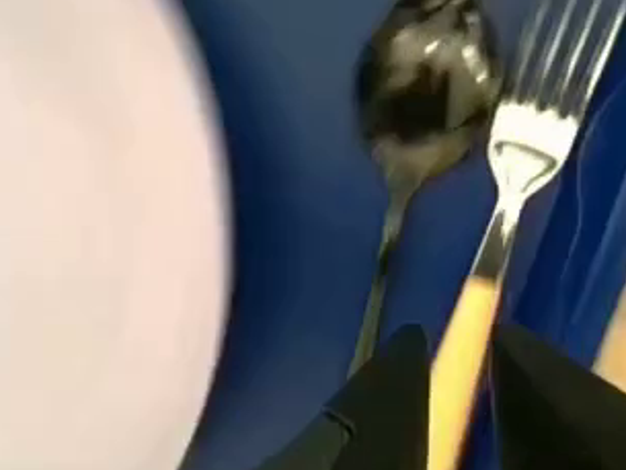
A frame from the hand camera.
Please tell me the depth of pixel <310, 111> as seen from the camera. Give it in inches. No need to be exact. Don't use digits.
eight inches
Which is closer: pixel <370, 271>, pixel <366, 386>?
pixel <366, 386>
Which of these two is further from the camera: pixel <534, 403>, pixel <575, 128>?
pixel <575, 128>
Please tell me whether pixel <468, 335> or pixel <386, 397> is farther from the camera.
pixel <468, 335>
How far would I have to move to get from pixel <366, 386> to pixel <468, 335> in a straight line? Give it in inches. No need to be exact. Don't use digits.
four inches
